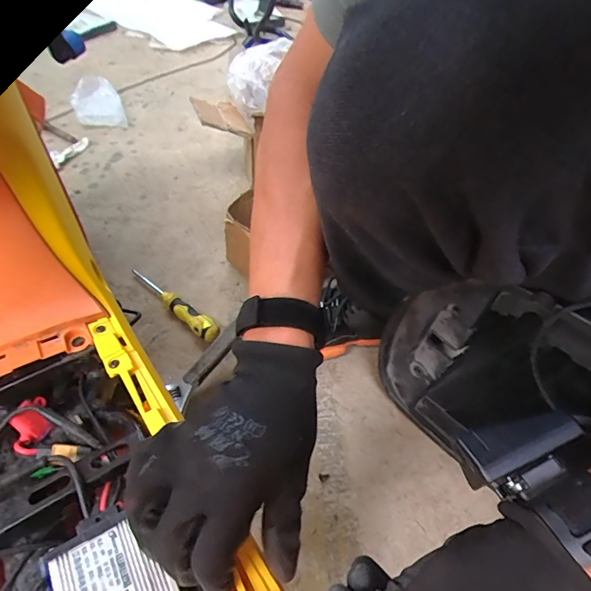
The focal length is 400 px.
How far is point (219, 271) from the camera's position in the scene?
2.252 feet

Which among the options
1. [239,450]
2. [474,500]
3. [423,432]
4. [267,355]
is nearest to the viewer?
[239,450]

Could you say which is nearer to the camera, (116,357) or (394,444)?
(116,357)

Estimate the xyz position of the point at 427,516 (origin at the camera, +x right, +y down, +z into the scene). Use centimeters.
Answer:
(14.7, 24.6, 44.5)

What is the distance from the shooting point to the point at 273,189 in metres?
0.302

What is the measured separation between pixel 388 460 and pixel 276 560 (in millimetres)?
270

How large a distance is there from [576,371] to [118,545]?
58.1 centimetres

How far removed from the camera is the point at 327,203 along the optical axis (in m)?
0.213

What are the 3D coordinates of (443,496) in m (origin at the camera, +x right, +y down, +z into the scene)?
(0.170, 0.231, 0.460)

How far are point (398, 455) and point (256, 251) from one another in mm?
338

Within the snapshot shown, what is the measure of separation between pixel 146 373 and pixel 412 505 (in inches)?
12.92

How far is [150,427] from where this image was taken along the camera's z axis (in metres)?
0.330

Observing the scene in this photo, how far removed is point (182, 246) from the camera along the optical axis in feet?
2.421

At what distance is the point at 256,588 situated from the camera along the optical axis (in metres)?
0.251

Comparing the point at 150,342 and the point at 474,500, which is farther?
the point at 150,342

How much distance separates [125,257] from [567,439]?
0.668 m

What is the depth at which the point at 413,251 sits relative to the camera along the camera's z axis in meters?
0.210

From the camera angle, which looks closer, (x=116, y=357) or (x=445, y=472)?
(x=116, y=357)

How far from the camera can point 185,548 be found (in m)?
0.229

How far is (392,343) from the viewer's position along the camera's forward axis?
0.486 metres

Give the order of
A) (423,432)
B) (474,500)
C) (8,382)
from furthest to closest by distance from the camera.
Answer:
(423,432)
(474,500)
(8,382)

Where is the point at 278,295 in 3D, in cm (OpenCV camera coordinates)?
(-1.2, 0.0, 28.2)

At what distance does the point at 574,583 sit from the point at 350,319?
1.154 ft
